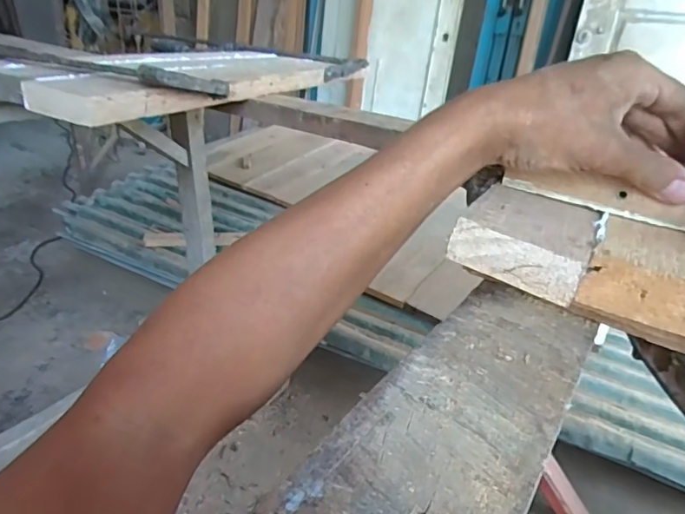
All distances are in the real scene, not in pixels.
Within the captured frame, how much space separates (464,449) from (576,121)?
19.4 cm

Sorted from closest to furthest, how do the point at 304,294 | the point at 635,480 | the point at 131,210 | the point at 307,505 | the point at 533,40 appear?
the point at 307,505, the point at 304,294, the point at 635,480, the point at 131,210, the point at 533,40

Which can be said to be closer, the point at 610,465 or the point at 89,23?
the point at 610,465

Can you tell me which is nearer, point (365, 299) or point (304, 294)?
point (304, 294)

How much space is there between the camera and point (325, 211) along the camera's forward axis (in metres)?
0.278

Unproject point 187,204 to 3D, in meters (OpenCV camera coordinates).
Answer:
(-0.406, -0.137, 1.281)

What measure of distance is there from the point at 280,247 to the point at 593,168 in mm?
190

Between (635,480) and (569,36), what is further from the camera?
(569,36)

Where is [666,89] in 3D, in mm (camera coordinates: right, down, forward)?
(195, -101, 299)

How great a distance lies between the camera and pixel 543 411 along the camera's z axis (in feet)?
0.832

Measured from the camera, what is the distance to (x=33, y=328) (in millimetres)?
1615

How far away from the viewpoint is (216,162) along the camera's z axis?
7.045ft

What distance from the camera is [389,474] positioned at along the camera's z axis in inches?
8.13

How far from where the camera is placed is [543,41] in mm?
2368

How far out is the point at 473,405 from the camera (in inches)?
9.91

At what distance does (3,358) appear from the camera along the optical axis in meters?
1.458

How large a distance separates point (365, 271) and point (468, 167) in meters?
0.089

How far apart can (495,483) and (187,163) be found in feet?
3.852

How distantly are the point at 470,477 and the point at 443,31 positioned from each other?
2824mm

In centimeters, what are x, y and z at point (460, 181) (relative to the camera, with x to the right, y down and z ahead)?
(7.3, -4.7, 30.4)

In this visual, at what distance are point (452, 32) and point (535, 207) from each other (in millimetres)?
2645

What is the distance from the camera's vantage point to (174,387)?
0.806 ft

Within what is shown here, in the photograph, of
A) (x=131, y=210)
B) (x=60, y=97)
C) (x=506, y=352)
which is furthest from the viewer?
(x=131, y=210)
